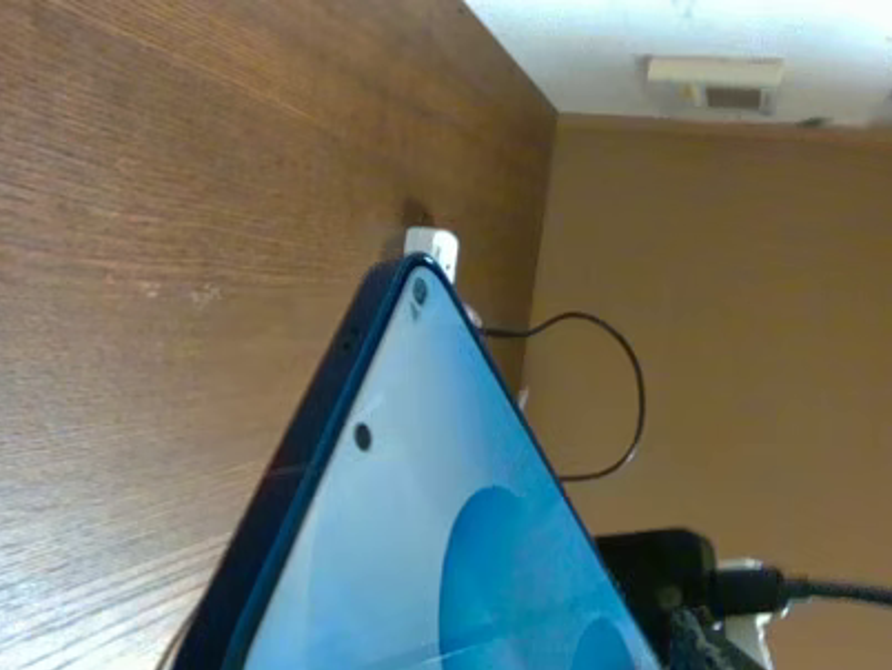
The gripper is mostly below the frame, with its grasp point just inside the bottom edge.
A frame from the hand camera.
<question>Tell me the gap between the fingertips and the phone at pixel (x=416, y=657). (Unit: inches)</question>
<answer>0.4in</answer>
